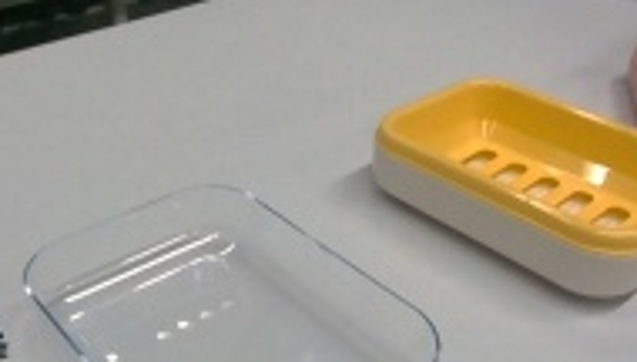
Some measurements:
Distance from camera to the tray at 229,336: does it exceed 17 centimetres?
yes
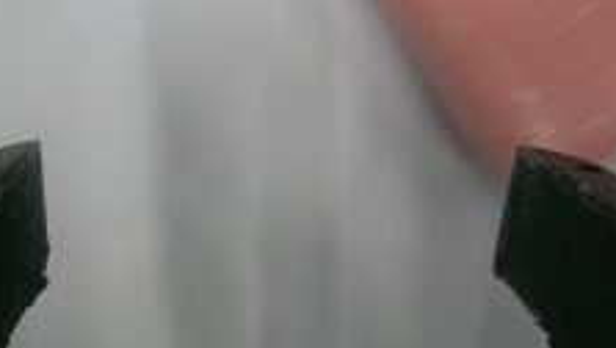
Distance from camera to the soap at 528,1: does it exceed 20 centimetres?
no
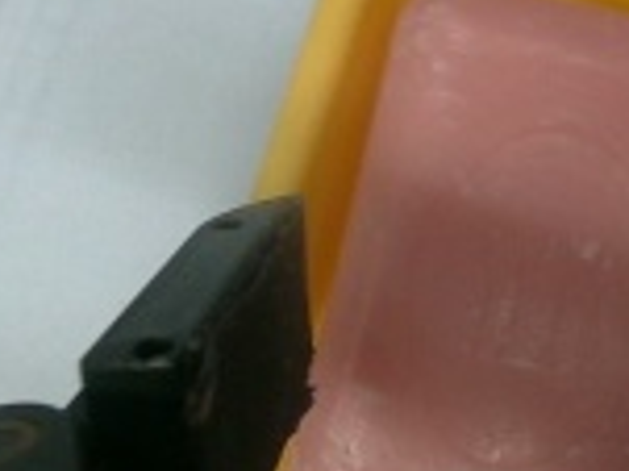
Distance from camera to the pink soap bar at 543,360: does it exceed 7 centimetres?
yes
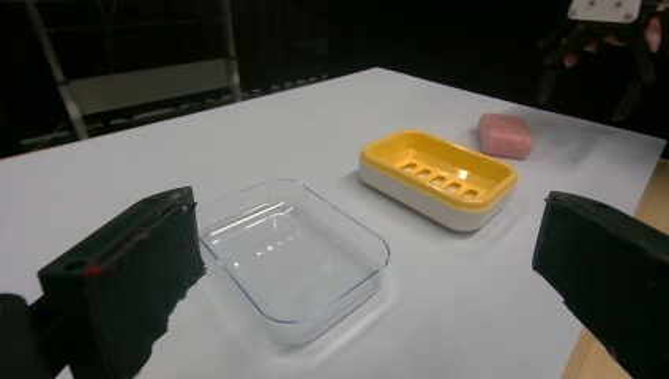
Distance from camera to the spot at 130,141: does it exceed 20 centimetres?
yes
